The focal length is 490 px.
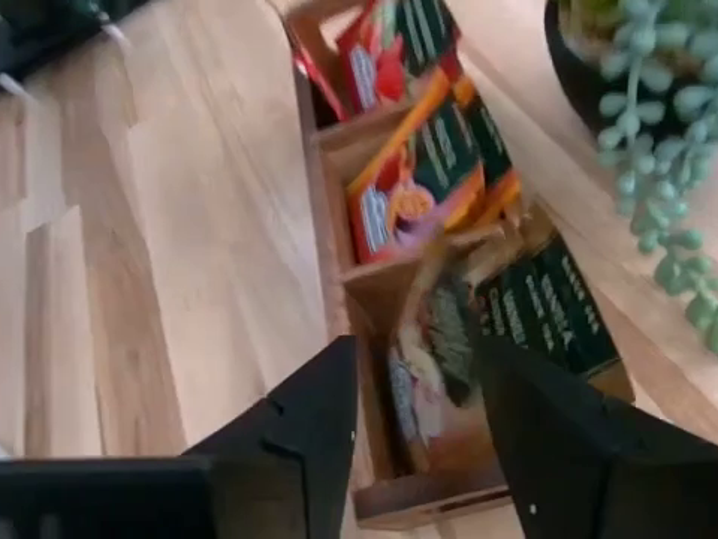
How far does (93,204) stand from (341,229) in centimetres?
22.1

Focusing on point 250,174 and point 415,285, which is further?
point 250,174

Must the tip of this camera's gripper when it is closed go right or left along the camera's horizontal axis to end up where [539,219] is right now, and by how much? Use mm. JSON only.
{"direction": "right", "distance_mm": 40}

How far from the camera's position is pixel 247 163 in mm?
303

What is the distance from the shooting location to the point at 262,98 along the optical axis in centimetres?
33.2

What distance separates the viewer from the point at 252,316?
0.245 metres

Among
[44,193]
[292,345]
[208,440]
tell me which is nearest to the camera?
[208,440]

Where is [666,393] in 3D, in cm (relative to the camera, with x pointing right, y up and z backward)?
(11.0, -4.4, -16.6)

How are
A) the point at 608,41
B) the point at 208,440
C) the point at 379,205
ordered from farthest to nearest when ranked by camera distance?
1. the point at 379,205
2. the point at 608,41
3. the point at 208,440

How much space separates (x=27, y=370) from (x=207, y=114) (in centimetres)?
19.5

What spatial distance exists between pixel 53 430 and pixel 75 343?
4.8cm

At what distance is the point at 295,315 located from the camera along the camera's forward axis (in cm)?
23.7

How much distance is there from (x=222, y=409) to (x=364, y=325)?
0.089 metres

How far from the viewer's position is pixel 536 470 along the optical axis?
76 mm

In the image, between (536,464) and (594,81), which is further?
(594,81)

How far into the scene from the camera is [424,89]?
20.4 centimetres

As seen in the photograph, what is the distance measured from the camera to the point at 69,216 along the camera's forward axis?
338 mm

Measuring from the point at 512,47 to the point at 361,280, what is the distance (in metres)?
0.188

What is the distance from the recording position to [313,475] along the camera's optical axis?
6.3 cm

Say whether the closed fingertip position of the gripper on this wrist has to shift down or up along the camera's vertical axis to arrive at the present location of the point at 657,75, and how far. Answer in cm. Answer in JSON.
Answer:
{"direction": "up", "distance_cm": 8.3}

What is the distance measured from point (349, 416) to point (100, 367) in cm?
22.2

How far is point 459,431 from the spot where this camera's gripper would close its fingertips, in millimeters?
40

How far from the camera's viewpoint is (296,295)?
242 millimetres

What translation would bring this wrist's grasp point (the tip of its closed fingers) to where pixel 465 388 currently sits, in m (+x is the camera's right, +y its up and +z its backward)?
(0.015, -0.016, -0.030)

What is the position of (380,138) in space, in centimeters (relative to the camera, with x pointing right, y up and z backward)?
(1.0, 5.9, -21.9)

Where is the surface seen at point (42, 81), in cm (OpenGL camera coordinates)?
(-29.0, 17.2, -45.4)
